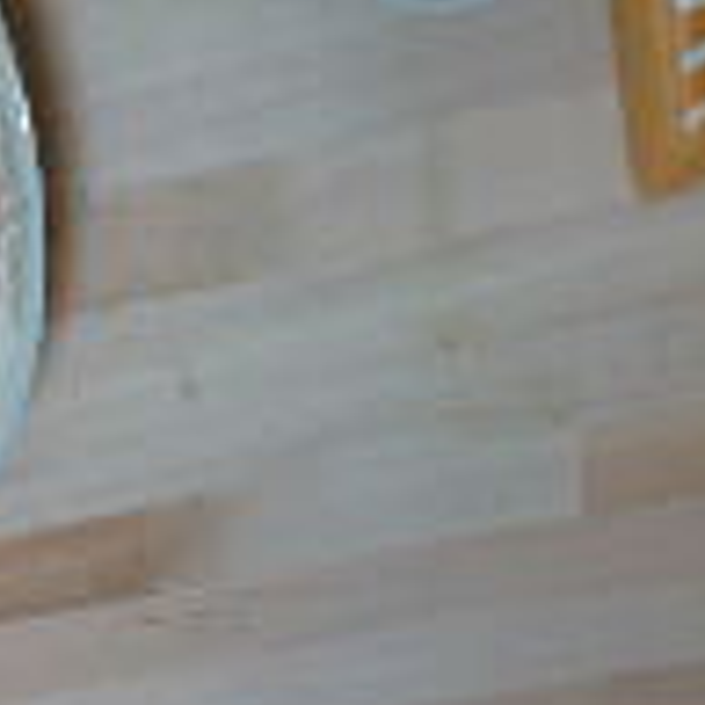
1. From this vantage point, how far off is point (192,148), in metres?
Point (192,148) sits 0.332 m from the camera.
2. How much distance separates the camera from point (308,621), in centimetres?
From the lens, point (308,621) is about 40.3 cm away.
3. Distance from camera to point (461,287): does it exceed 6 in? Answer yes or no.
yes
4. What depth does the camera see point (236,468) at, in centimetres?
The range from the camera to point (236,468) is 37.7 cm.
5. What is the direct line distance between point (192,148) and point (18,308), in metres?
distance from point (192,148) to point (18,308) is roughly 0.077 m
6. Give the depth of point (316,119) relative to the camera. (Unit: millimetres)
In camera coordinates, point (316,119) has a depth of 329 mm.
